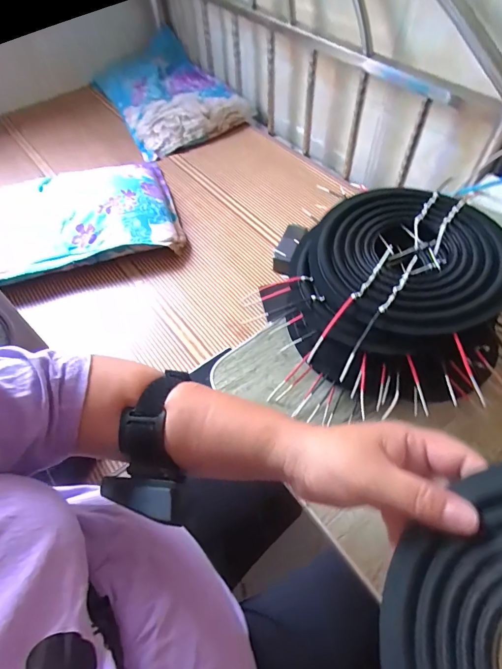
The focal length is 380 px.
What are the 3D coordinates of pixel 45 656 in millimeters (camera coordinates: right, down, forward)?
(-97, 153, 179)

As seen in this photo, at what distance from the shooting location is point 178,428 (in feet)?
0.88

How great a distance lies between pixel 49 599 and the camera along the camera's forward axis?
195 mm

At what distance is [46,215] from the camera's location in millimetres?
1106

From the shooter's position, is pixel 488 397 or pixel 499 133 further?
pixel 499 133

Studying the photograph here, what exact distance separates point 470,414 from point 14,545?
402 millimetres

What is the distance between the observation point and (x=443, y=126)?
2.800 feet

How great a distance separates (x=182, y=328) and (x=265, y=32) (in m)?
1.06

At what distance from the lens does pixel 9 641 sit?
6.73 inches

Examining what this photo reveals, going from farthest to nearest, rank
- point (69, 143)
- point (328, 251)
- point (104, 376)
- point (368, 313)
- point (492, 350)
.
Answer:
point (69, 143), point (492, 350), point (328, 251), point (368, 313), point (104, 376)

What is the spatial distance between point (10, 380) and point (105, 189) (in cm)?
88.7

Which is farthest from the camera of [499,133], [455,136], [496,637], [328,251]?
[455,136]

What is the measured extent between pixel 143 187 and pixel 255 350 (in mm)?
758

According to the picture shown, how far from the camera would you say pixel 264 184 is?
4.057 ft

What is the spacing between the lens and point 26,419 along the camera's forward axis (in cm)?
25.9

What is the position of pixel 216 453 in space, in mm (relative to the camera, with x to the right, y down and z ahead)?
(-24, 82, 260)

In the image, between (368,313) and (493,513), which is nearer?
(493,513)

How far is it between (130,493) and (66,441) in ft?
0.20

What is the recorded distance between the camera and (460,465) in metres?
0.22

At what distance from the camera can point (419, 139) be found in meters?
0.86

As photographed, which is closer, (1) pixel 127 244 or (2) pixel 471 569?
(2) pixel 471 569

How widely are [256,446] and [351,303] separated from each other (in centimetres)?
15.2

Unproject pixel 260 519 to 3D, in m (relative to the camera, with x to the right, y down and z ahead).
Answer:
(0.014, 0.270, 0.553)
